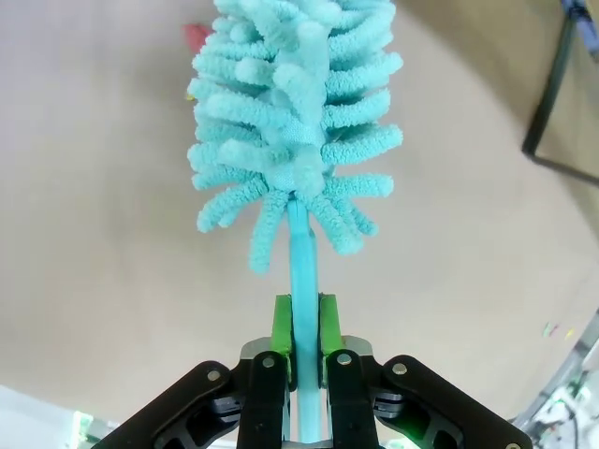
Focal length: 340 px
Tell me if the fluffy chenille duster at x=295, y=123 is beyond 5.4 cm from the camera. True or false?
true
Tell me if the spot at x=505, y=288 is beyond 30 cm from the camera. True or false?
true
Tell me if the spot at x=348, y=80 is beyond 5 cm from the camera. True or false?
true
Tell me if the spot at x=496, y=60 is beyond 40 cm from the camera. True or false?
false
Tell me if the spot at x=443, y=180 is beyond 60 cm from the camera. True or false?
false
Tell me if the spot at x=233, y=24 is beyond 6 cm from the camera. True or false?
true
